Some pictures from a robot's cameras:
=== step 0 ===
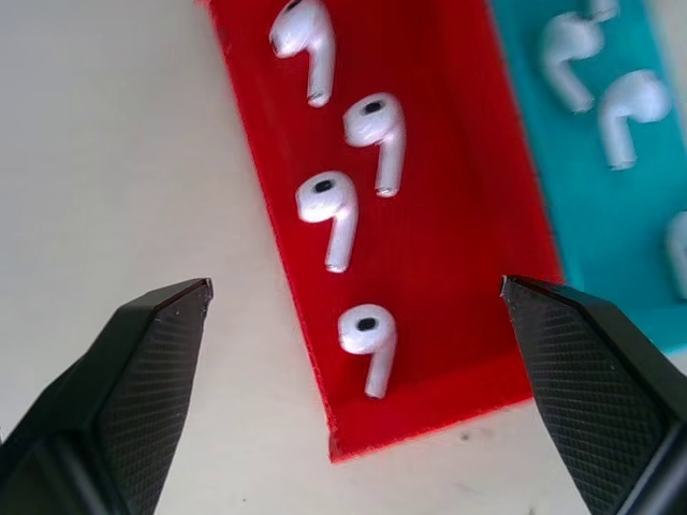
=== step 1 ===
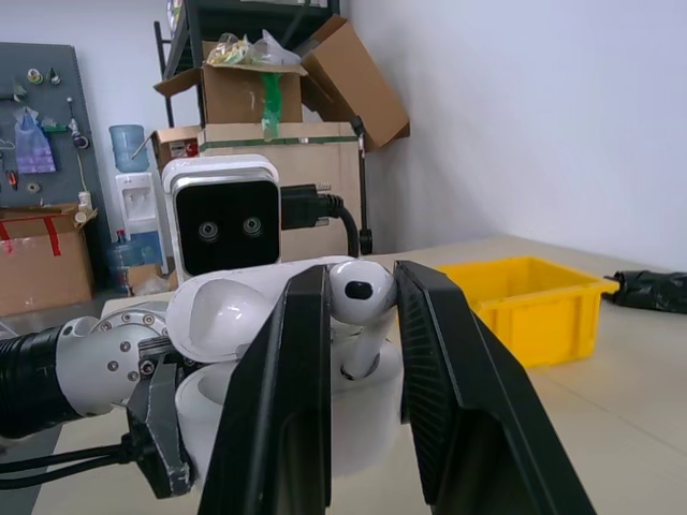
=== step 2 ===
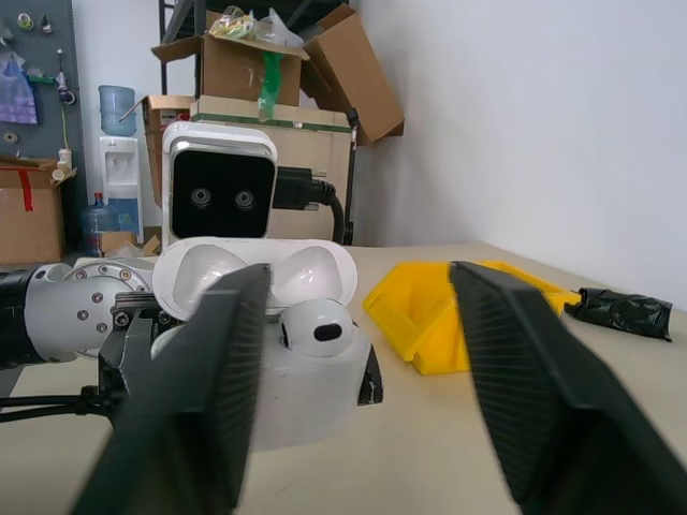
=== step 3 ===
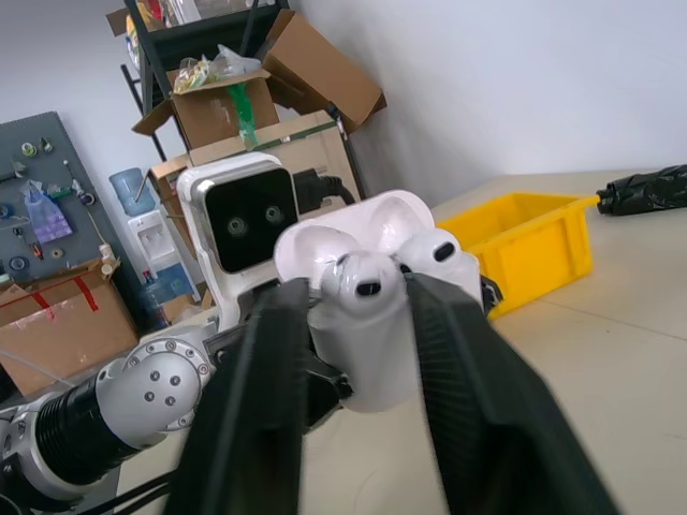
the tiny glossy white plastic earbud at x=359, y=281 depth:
10.3cm
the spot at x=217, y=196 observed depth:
17.3cm
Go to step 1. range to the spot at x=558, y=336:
41.9cm
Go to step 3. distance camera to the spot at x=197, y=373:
23.3cm
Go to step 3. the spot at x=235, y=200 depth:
17.6cm
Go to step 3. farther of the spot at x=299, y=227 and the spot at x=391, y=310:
the spot at x=299, y=227
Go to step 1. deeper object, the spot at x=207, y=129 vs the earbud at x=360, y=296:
the spot at x=207, y=129
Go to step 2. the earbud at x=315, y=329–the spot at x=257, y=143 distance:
11.0cm
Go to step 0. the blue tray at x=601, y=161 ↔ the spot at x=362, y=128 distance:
9.9cm
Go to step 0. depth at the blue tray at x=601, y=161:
17.2cm
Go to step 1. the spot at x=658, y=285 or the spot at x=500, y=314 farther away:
the spot at x=658, y=285
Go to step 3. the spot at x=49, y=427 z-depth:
23.8cm
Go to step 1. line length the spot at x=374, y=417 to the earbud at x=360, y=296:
3.1cm
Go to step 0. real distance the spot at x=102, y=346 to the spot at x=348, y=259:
11.2cm
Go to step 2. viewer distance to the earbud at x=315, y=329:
10.3cm
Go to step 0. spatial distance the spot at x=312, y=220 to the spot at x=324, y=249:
1.3cm
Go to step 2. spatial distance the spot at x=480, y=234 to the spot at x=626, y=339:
51.3cm
